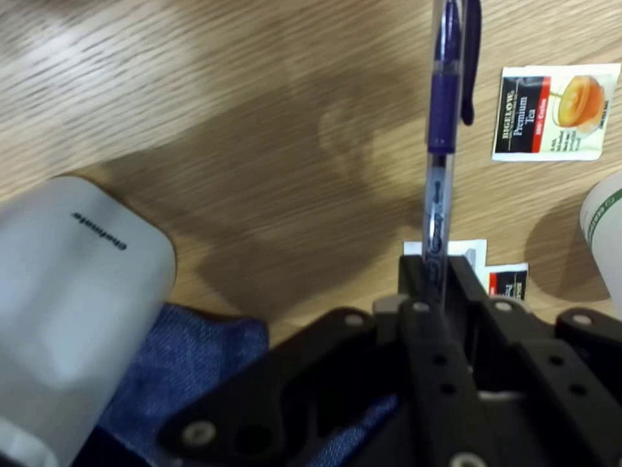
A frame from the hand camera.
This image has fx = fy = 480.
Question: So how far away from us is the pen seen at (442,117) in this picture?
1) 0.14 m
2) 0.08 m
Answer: 1)

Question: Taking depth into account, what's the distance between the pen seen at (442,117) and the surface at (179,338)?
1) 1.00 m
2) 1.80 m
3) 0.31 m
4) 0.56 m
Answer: 3)

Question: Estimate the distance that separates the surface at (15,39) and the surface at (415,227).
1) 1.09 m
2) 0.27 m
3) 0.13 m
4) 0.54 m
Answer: 2)

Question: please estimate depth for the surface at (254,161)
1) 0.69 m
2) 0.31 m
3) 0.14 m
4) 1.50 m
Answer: 2)

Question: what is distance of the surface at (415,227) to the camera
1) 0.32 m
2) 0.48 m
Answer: 1)

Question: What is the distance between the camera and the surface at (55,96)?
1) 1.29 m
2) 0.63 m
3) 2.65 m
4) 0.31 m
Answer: 4)

